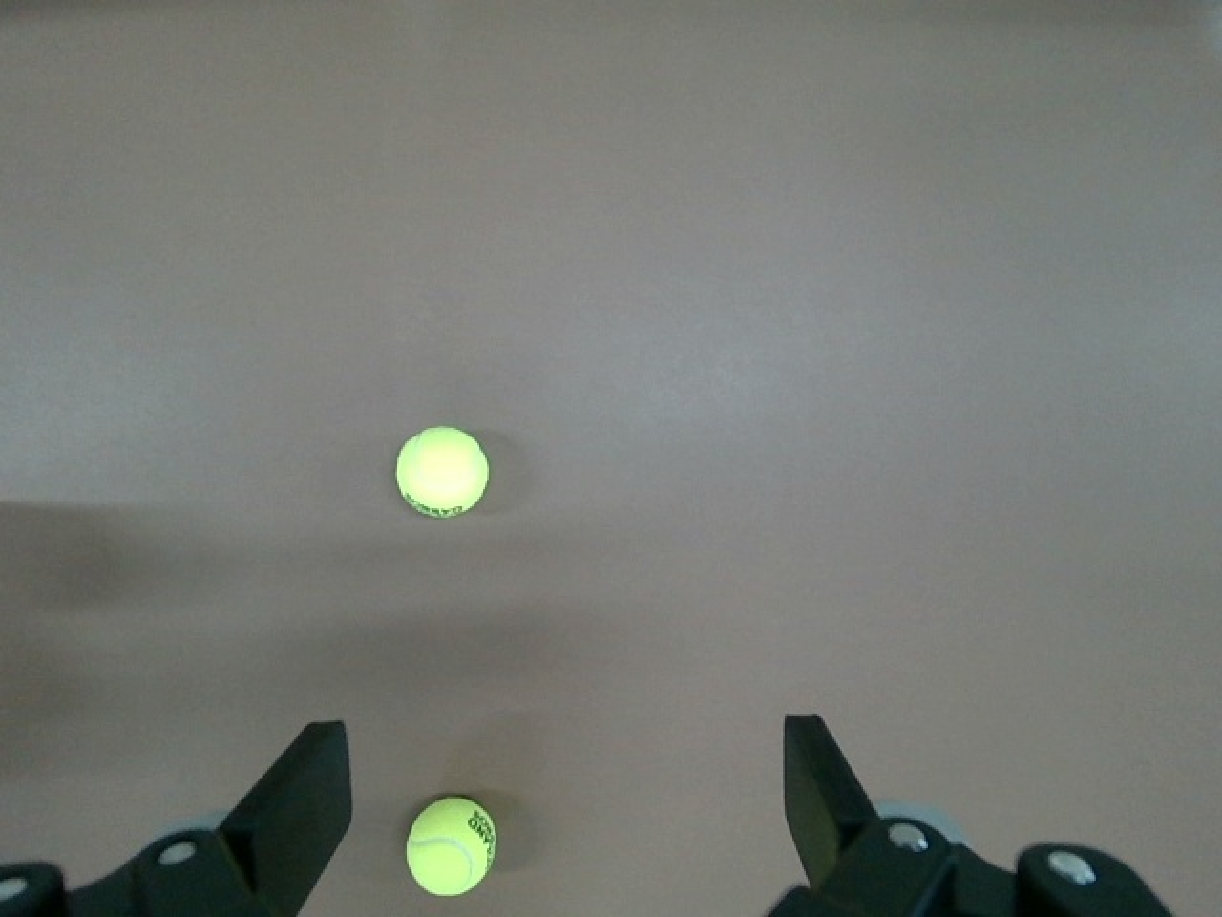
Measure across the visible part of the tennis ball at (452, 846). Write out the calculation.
Actual size ≈ 6.5 cm
Edge pixels: (407, 846), (495, 846)
Size in the image = 495 - 407 = 88 px
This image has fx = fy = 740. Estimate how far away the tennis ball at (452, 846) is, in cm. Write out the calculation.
Depth = focal length × actual size / size in the image = 740 × 6.5 / 88 = 54.7 cm
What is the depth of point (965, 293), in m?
0.60
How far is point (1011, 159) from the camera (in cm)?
59.8
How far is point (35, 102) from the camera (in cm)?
56.9
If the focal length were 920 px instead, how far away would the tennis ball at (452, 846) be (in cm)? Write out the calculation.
Depth = focal length × actual size / size in the image = 920 × 6.5 / 88 = 68.0 cm
